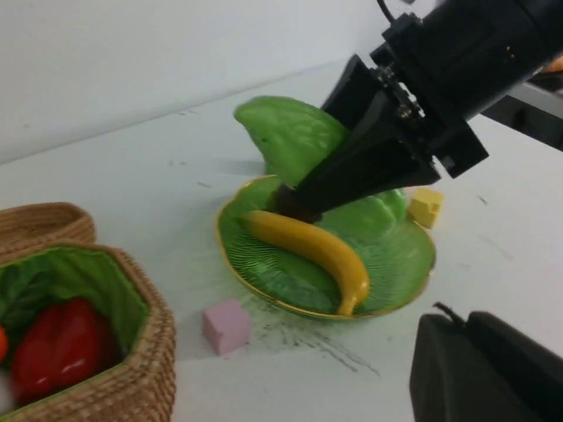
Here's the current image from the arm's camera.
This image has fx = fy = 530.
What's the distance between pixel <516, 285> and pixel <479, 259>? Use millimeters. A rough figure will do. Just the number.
47
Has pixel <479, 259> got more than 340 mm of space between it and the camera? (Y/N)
Y.
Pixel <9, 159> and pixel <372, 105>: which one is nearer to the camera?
pixel <372, 105>
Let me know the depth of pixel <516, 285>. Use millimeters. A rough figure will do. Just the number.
591
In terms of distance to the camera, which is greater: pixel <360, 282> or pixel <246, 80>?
pixel <246, 80>
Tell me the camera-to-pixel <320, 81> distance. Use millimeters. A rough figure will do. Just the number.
941
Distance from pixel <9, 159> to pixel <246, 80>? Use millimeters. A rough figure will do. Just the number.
383
